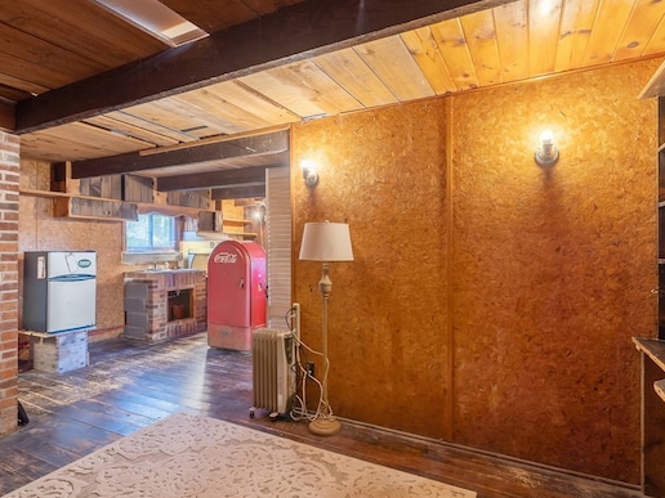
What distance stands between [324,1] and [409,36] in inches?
19.7

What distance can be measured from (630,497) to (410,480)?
117 cm

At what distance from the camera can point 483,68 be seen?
221 cm

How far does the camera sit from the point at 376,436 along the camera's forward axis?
8.80 feet

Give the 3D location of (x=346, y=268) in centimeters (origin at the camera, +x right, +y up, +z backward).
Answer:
(11, -15, -294)

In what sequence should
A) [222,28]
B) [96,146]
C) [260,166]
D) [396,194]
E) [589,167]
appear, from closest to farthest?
[222,28] → [589,167] → [396,194] → [96,146] → [260,166]

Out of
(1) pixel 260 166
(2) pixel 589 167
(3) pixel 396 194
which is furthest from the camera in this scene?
(1) pixel 260 166

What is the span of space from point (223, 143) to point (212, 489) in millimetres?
2804

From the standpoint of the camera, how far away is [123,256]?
226 inches

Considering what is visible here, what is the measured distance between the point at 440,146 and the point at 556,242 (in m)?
0.96

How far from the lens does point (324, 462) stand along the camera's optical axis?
233 centimetres

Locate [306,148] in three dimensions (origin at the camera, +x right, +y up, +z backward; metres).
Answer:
(-0.22, 0.82, -3.10)

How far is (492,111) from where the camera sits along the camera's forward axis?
2.44 m

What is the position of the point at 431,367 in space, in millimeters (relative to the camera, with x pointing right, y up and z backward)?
(688, -828, -2611)

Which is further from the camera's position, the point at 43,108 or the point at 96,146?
the point at 96,146

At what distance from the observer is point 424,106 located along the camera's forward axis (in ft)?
8.66

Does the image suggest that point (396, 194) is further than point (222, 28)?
Yes

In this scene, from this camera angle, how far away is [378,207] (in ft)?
9.22

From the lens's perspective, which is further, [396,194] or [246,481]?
[396,194]

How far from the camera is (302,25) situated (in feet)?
5.40

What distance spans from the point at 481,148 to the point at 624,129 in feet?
2.46

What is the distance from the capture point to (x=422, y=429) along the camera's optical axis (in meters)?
2.65

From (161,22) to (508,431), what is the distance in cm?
304
